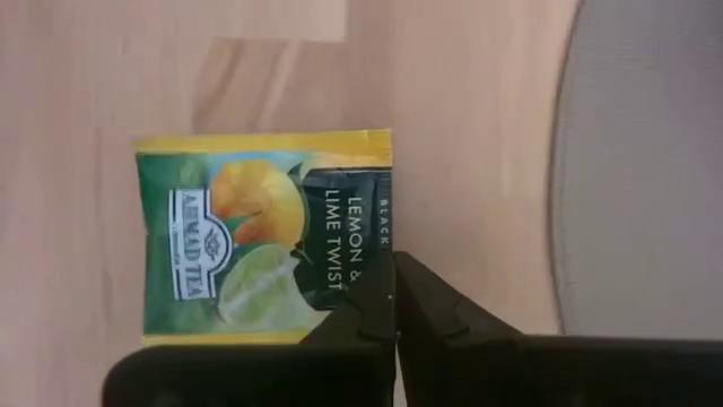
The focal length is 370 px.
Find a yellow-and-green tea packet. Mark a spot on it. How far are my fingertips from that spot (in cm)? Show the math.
Where the fingertips would meet: pixel (394, 268), depth ≈ 10.9 cm
Yellow-and-green tea packet: pixel (266, 235), depth ≈ 10.2 cm
Forward = object depth − fingertip depth = 10.2 − 10.9 = -0.7 cm
Right of the fingertips ≈ -3.6 cm
Down from the fingertips ≈ -1.0 cm
Total distance = √(forward² + right² + down²) = √((-0.7)² + (-3.6)² + (-1.0)²) = 3.8 cm
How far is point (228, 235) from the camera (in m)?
0.102
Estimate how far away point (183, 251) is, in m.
0.102
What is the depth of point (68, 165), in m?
0.112
